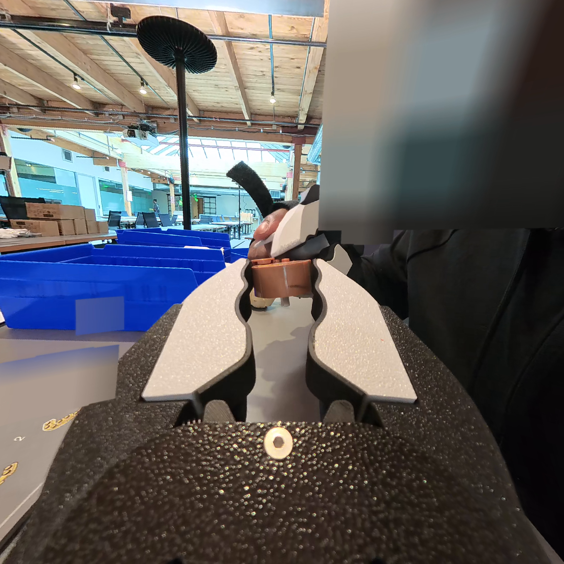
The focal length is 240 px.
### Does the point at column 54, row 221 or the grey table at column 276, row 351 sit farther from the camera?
the point at column 54, row 221

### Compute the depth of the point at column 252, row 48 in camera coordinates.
3461 millimetres

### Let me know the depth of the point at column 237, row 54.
3628 millimetres

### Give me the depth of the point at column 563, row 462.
152 millimetres

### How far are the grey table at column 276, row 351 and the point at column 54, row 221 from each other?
2698 millimetres

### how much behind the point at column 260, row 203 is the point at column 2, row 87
4266 millimetres

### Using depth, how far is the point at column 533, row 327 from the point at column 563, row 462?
90 millimetres

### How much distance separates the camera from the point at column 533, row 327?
189 millimetres

